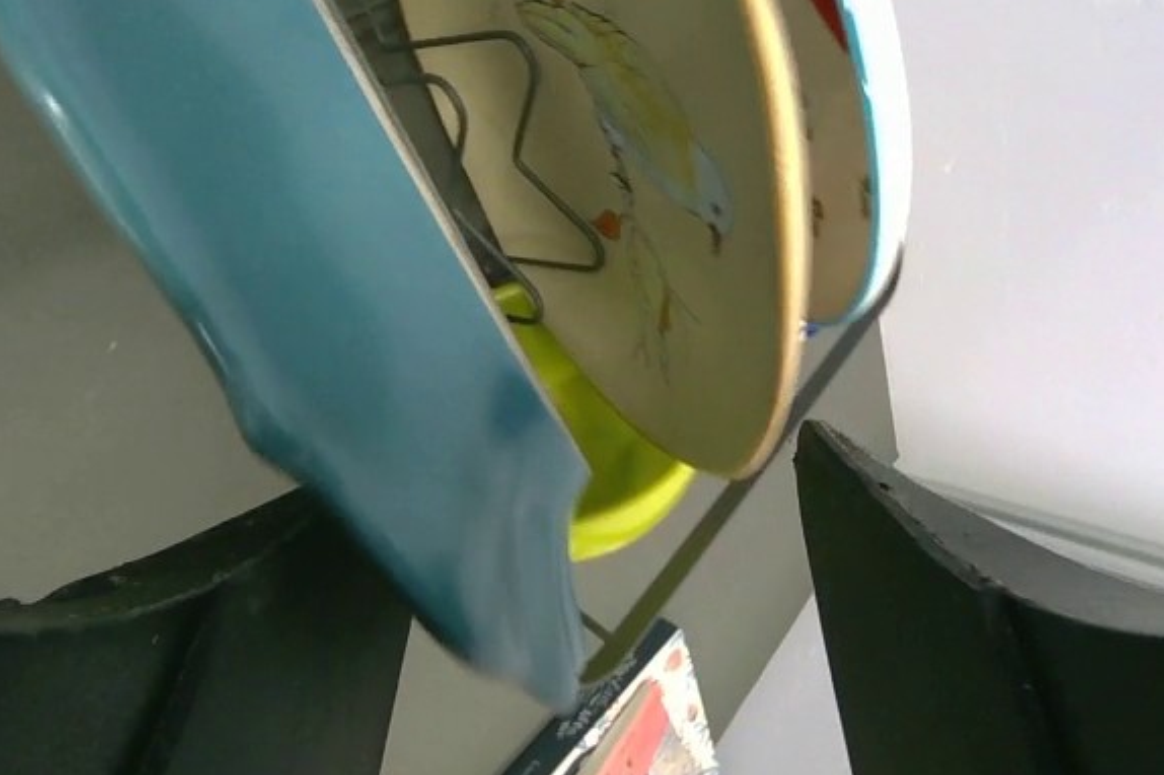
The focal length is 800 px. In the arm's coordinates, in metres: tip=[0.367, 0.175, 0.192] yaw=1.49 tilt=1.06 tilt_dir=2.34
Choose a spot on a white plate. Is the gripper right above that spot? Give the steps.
White plate: at (840, 61)
Spot straight below the gripper: (218, 333)
Gap right in the picture ≈ 0.050 m
Gap up in the picture ≈ 0.073 m
Picture right, in the arm's axes = (cos(yaw), sin(yaw)) = (cos(1.49), sin(1.49)) = (0.081, 0.997)
Picture up, in the arm's axes = (-sin(yaw), cos(yaw)) = (-0.997, 0.081)
Move = gap right × picture right + gap up × picture up = 0.050 × (0.081, 0.997) + 0.073 × (-0.997, 0.081) = (-0.069, 0.056) m
Target = tip + move = (0.367, 0.175) + (-0.069, 0.056) = (0.298, 0.231) m
Distance to move = √((-0.069)² + 0.056²) = 0.089 m
Lined up (within 0.02 m)? 0.089 ≥ 0.02, so no
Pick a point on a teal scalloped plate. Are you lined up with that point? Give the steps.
Teal scalloped plate: at (254, 242)
Spot straight below the gripper: (218, 333)
Gap right in the picture ≈ -0.074 m, after correcting for the viewing angle (in raw pixels, the point is right of the landing spot)
Gap up in the picture ≈ 0.039 m
Picture right, in the arm's axes = (cos(yaw), sin(yaw)) = (cos(1.49), sin(1.49)) = (0.081, 0.997)
Picture up, in the arm's axes = (-sin(yaw), cos(yaw)) = (-0.997, 0.081)
Move = gap right × picture right + gap up × picture up = -0.074 × (0.081, 0.997) + 0.039 × (-0.997, 0.081) = (-0.045, -0.071) m
Target = tip + move = (0.367, 0.175) + (-0.045, -0.071) = (0.322, 0.104) m
Distance to move = √((-0.045)² + (-0.071)²) = 0.084 m
Lined up (within 0.02 m)? 0.084 ≥ 0.02, so no
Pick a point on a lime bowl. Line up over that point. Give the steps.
Lime bowl: at (619, 485)
Spot straight below the gripper: (218, 333)
Gap right in the picture ≈ 0.080 m
Gap up in the picture ≈ -0.048 m
Picture right, in the arm's axes = (cos(yaw), sin(yaw)) = (cos(1.49), sin(1.49)) = (0.081, 0.997)
Picture up, in the arm's axes = (-sin(yaw), cos(yaw)) = (-0.997, 0.081)
Move = gap right × picture right + gap up × picture up = 0.080 × (0.081, 0.997) + (-0.048) × (-0.997, 0.081) = (0.054, 0.076) m
Target = tip + move = (0.367, 0.175) + (0.054, 0.076) = (0.421, 0.251) m
Distance to move = √(0.054² + 0.076²) = 0.093 m
Lined up to begin with (within 0.02 m)? 0.093 ≥ 0.02, so no
